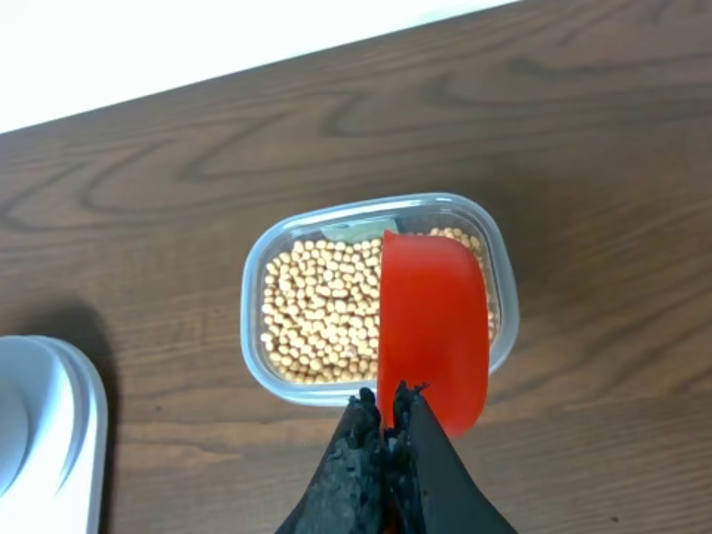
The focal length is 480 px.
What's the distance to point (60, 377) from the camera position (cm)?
about 34.5 centimeters
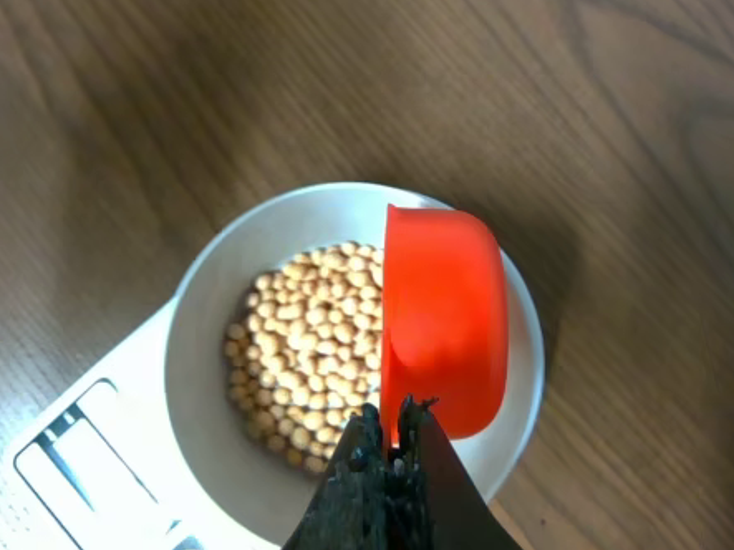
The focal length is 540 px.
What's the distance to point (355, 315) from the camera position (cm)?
about 20.9 centimeters
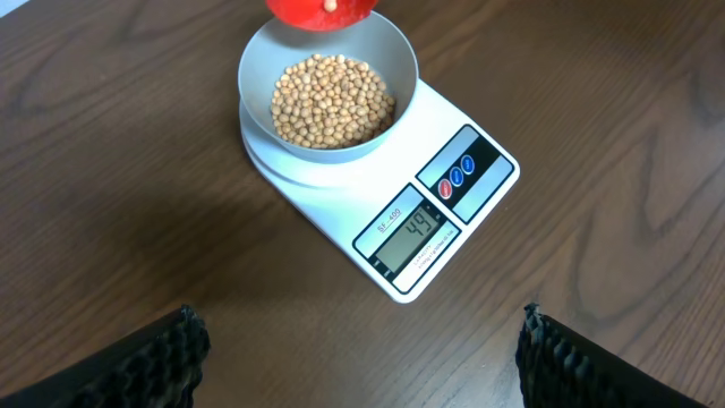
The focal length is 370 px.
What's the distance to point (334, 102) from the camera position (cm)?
about 27.4 centimeters
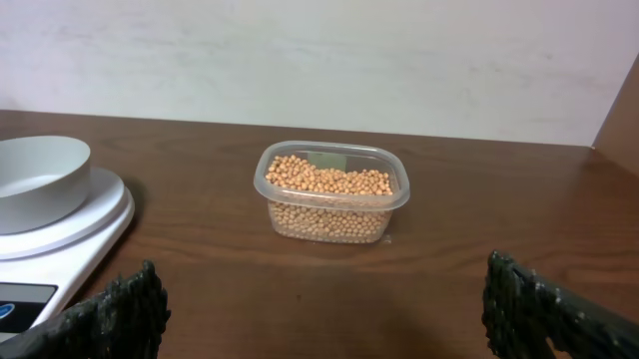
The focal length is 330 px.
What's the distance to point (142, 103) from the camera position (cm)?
about 59.1 centimeters
